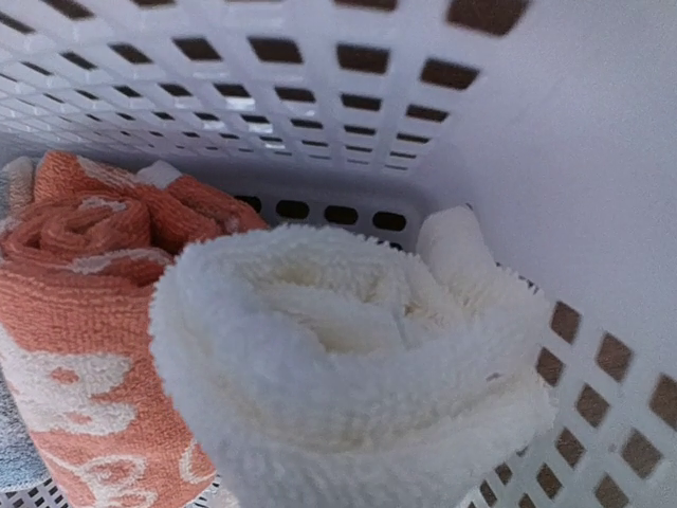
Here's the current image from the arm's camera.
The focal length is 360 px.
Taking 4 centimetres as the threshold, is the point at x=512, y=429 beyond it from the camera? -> yes
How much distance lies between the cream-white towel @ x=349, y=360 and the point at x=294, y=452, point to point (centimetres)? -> 2 centimetres
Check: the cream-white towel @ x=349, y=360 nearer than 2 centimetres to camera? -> no
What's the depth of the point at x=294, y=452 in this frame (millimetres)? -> 53 millimetres
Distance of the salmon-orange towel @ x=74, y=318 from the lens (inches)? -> 2 inches
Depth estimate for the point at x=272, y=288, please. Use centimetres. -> 7 centimetres
